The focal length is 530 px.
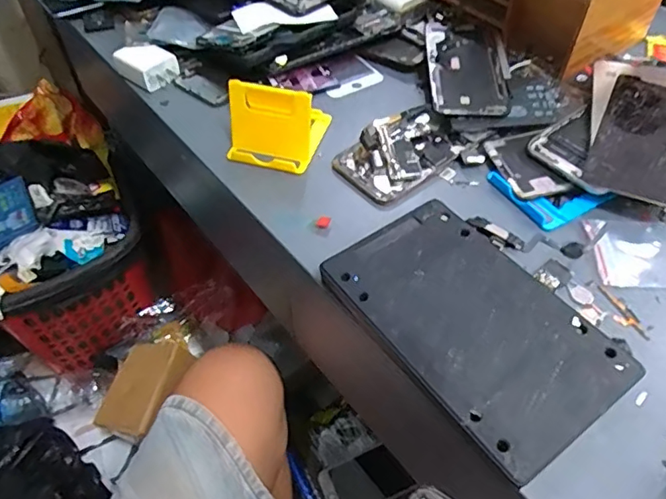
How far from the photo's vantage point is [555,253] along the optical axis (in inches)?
14.93

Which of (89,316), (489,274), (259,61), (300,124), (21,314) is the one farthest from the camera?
(89,316)

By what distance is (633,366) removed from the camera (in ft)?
1.006

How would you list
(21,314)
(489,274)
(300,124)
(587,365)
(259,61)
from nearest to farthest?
(587,365)
(489,274)
(300,124)
(259,61)
(21,314)

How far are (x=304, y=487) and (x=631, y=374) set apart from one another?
55.3cm

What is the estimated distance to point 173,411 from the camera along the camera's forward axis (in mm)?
537

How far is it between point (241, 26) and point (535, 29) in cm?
29.4

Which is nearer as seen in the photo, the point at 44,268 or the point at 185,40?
the point at 185,40

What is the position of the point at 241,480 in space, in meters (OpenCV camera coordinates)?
(-0.088, 0.224, 0.511)

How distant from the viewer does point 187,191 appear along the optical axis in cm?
100.4

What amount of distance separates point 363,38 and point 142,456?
47.4cm

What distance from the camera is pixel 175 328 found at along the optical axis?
3.464ft

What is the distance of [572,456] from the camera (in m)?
0.288

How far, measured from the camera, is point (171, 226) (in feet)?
3.369

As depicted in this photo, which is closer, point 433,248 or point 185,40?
point 433,248

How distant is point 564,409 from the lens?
11.48 inches

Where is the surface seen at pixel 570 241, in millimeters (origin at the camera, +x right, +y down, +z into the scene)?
(174, -6, 385)

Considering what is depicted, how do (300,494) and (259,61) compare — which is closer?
(259,61)

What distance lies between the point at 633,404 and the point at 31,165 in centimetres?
97.3

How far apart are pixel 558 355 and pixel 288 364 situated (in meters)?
0.698

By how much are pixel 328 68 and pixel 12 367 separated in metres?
0.983

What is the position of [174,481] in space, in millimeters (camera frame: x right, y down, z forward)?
(-145, 212, 480)

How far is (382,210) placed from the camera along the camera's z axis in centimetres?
41.4
